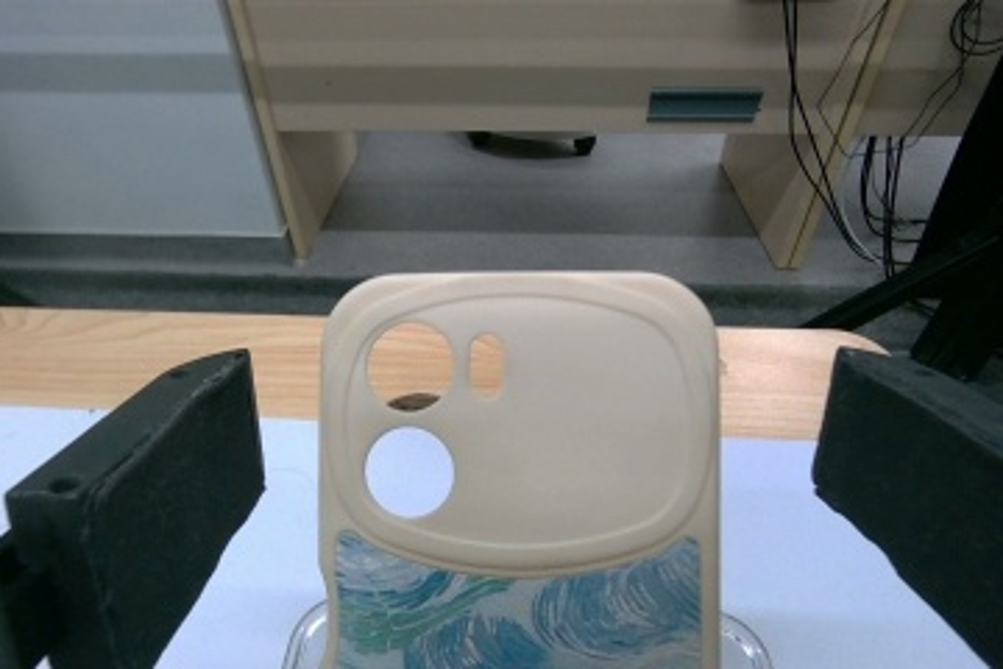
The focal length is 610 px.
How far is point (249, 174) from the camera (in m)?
1.347
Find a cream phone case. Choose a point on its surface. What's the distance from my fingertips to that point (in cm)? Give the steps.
Where the fingertips would meet: pixel (531, 368), depth ≈ 11.2 cm
Cream phone case: pixel (522, 461), depth ≈ 12.4 cm
Forward = object depth - fingertip depth = 12.4 - 11.2 = 1.2 cm
Right of the fingertips ≈ -0.1 cm
Down from the fingertips ≈ 2.0 cm
Straight-line distance = √(forward² + right² + down²) = √(1.2² + (-0.1)² + 2.0²) = 2.3 cm
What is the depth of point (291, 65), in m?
1.209
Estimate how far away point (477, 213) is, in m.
1.659
